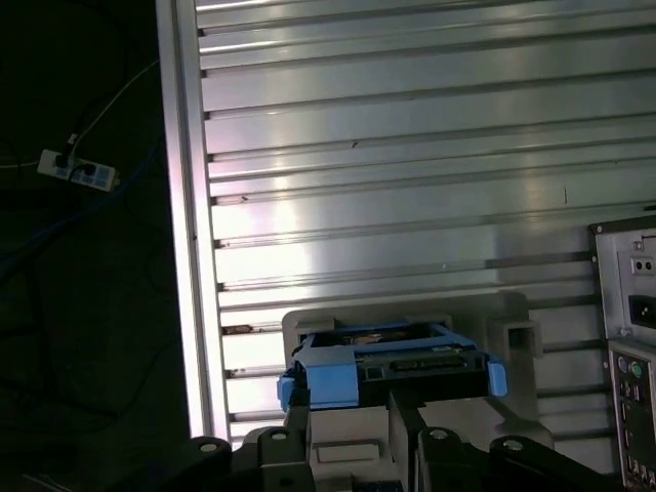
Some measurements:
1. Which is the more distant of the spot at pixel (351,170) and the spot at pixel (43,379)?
The spot at pixel (43,379)
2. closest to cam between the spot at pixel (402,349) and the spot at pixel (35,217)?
The spot at pixel (402,349)
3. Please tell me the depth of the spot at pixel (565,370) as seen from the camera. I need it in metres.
Roughly 0.36 m
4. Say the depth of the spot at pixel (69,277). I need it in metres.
Roughly 1.22 m
